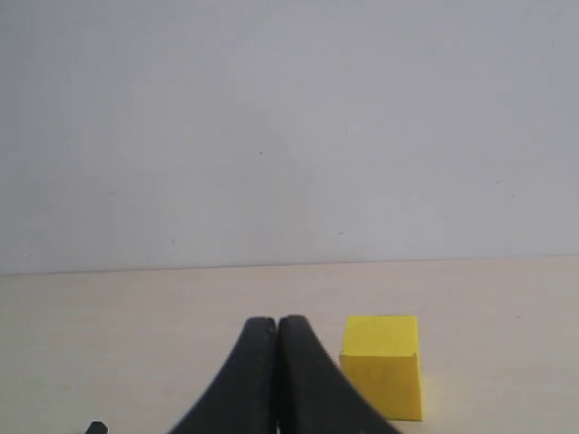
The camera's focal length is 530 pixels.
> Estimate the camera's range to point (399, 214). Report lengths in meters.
0.667 m
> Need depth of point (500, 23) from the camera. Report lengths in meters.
0.583 m
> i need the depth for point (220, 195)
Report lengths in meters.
0.700 m
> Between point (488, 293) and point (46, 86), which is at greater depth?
point (46, 86)
